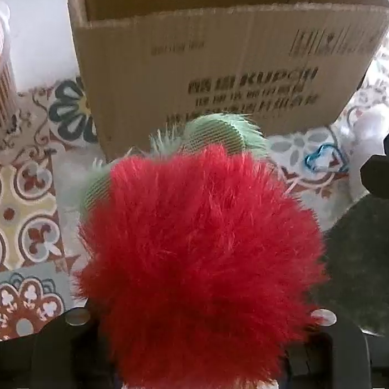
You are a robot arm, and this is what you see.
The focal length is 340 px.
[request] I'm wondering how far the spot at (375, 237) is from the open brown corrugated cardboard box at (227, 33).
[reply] 138 mm.
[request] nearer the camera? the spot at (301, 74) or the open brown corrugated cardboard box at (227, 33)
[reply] The open brown corrugated cardboard box at (227, 33).
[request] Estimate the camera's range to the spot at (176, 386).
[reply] 67 mm.
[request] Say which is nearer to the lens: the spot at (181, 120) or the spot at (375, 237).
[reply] The spot at (375, 237).
